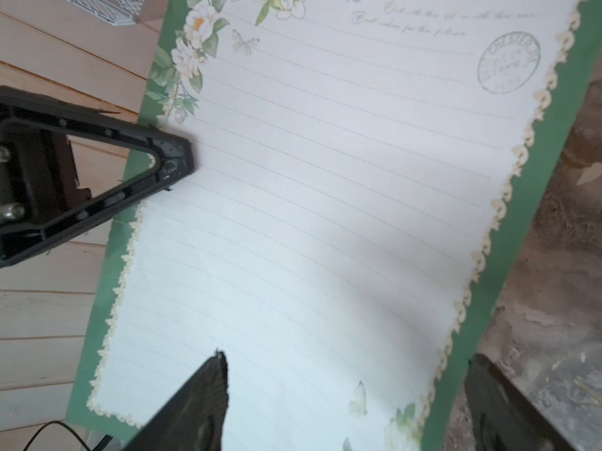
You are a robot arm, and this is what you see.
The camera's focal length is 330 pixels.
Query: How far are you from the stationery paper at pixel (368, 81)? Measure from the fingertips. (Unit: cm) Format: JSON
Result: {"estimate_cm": 10.5}
